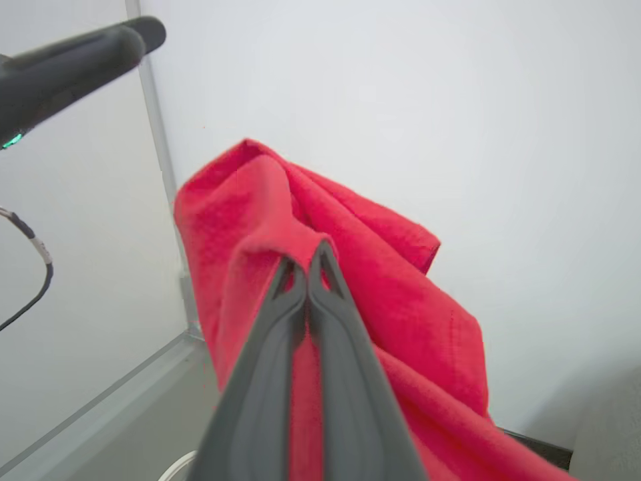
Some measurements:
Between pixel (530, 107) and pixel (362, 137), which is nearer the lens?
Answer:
pixel (530, 107)
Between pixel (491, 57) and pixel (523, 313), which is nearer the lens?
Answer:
pixel (491, 57)
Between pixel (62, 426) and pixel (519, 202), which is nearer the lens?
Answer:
pixel (519, 202)
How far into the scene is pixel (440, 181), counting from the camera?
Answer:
50.6 centimetres
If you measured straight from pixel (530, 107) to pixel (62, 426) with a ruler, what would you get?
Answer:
93.7 centimetres
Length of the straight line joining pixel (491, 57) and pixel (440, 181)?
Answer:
16.6 centimetres
